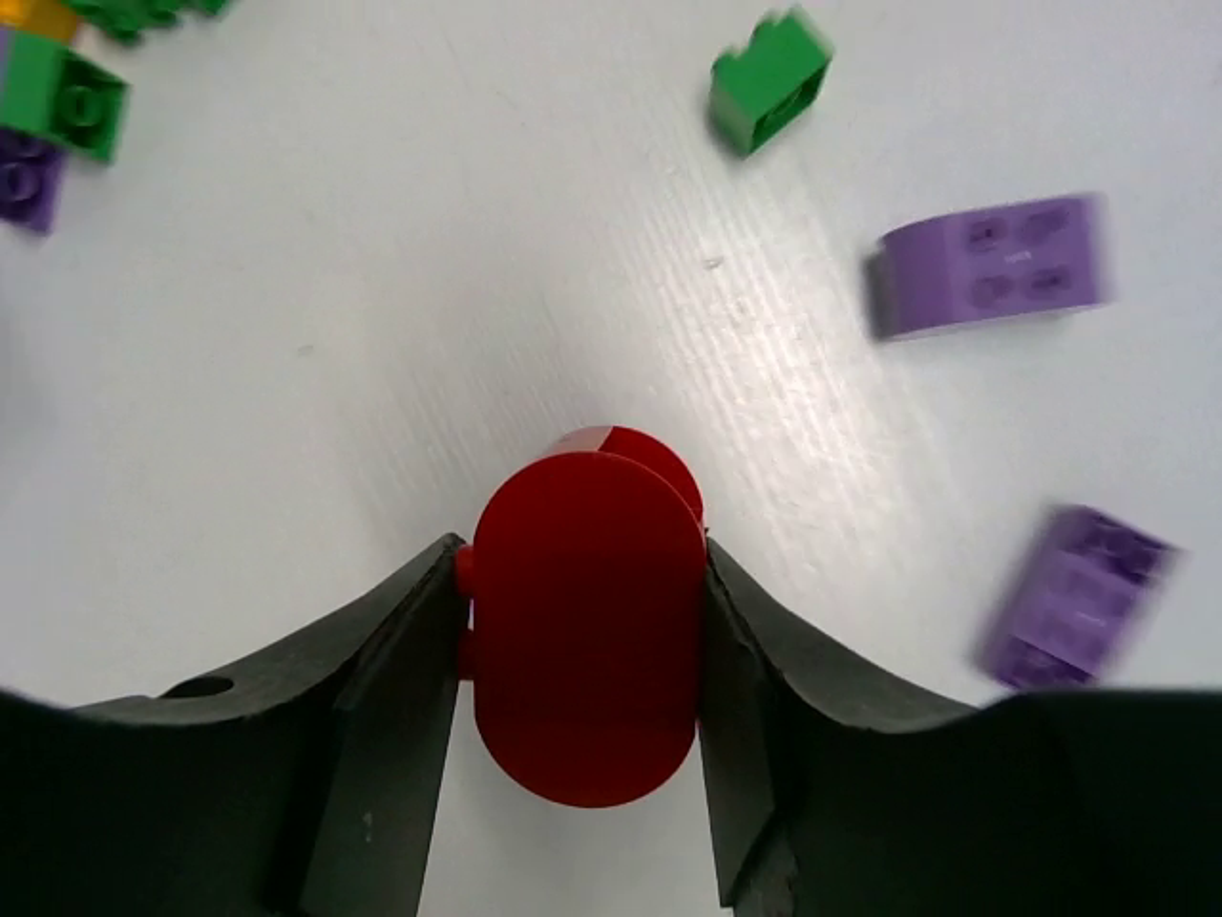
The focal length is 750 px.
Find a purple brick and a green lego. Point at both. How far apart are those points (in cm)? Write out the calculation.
Purple brick: at (1020, 258), depth: about 21.5 cm
Green lego: at (62, 96), depth: about 25.8 cm
Offset in the image plane: about 31.8 cm
Depth offset = 25.8 - 21.5 = 4.3 cm
Straight-line distance = sqrt(offset in the image plane^2 + depth offset^2) = sqrt(31.8^2 + 4.3^2) = 32.1 cm
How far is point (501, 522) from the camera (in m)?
0.127
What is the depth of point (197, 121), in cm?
27.9
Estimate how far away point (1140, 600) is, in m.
0.235
